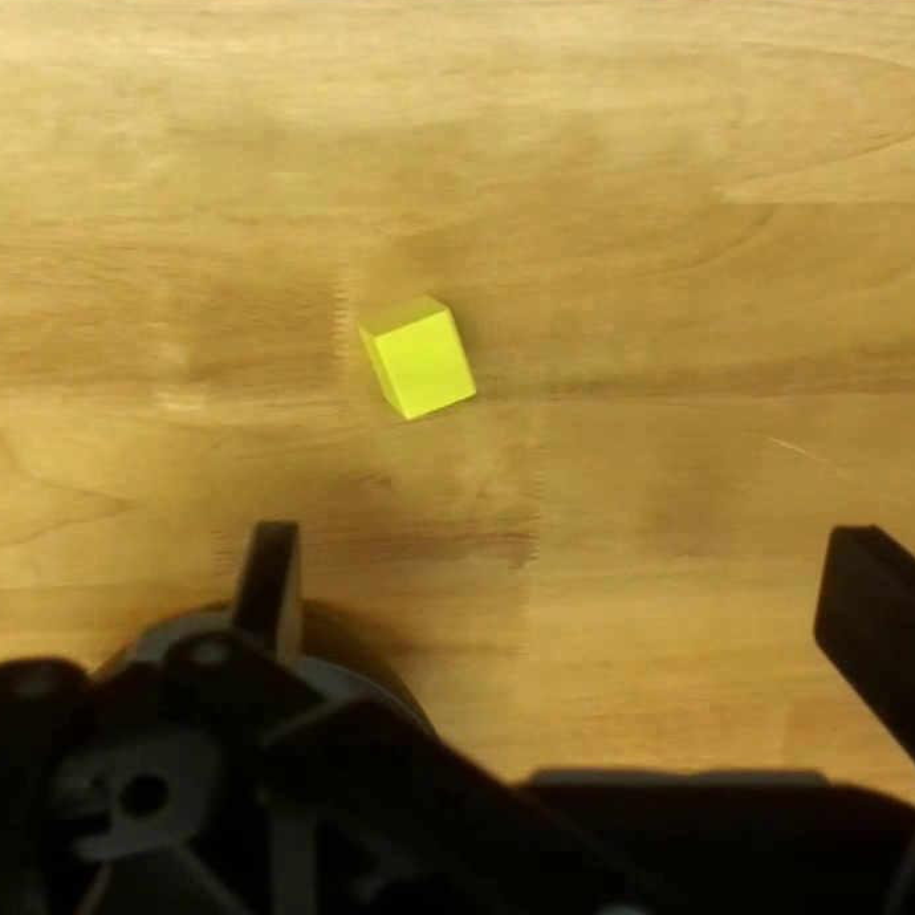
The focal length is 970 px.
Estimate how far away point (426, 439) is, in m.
0.388
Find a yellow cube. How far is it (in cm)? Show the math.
Pixel: (414, 346)
Edge pixels: (376, 373), (459, 342)
Span in the image = sqrt((459 - 376)**2 + (373 - 342)**2) = 89 px
True span ~ 3.2 cm
Distance from the camera = focal length * true span / span in the image = 970 * 3.2 / 89 = 34.9 cm
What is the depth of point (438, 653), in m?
0.429
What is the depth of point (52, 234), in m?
0.347
